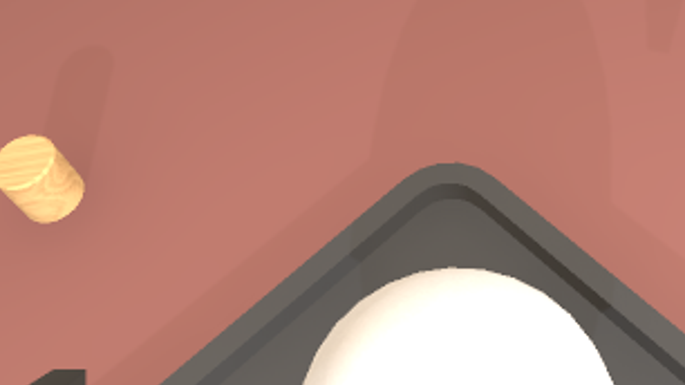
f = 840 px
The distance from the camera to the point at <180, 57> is 29.8 cm.
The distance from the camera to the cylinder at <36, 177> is 25.4 cm.
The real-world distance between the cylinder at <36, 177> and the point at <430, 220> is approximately 11.5 cm.
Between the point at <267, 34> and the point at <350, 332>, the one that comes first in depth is the point at <350, 332>.
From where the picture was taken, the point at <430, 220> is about 24.2 cm away.
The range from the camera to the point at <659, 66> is 25.8 cm.
